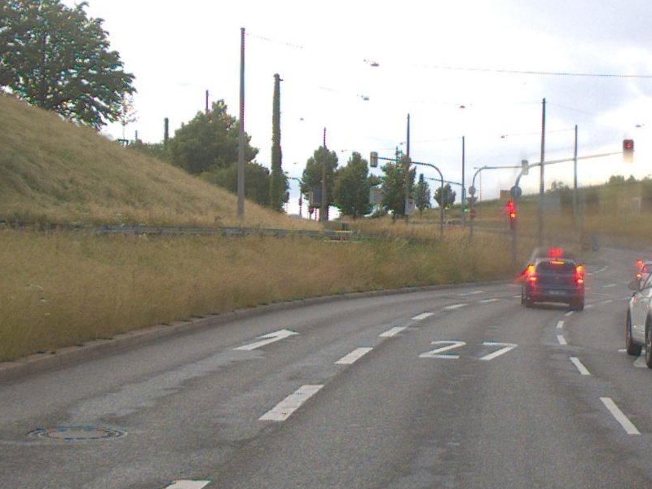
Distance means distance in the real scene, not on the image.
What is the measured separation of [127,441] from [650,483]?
4.26m

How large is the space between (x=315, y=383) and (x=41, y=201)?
44879 mm

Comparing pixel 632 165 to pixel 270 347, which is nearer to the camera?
pixel 270 347

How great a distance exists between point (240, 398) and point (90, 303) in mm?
5212

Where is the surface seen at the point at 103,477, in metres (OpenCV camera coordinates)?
(-1.50, 1.51, 9.19)

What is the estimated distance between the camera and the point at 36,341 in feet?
54.3

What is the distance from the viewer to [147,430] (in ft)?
37.6

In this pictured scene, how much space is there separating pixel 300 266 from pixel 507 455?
27.1m

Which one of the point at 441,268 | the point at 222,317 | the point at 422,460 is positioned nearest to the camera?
the point at 422,460

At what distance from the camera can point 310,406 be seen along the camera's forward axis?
12946 mm

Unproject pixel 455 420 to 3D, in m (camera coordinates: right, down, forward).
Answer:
(1.20, 1.56, 12.11)

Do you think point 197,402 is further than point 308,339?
No

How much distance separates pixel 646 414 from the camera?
12.9 meters

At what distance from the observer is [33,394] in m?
13.8

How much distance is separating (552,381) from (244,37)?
5914 centimetres

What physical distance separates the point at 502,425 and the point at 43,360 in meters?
6.40

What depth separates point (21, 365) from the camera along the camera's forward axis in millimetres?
15320

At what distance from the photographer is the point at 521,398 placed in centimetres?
1435

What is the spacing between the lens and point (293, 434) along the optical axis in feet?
36.6

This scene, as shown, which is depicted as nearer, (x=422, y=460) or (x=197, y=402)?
(x=422, y=460)

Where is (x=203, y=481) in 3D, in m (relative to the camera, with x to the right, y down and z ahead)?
(-0.80, 1.50, 8.87)

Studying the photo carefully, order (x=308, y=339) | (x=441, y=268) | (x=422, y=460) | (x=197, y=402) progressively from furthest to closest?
(x=441, y=268)
(x=308, y=339)
(x=197, y=402)
(x=422, y=460)

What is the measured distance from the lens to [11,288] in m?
17.4
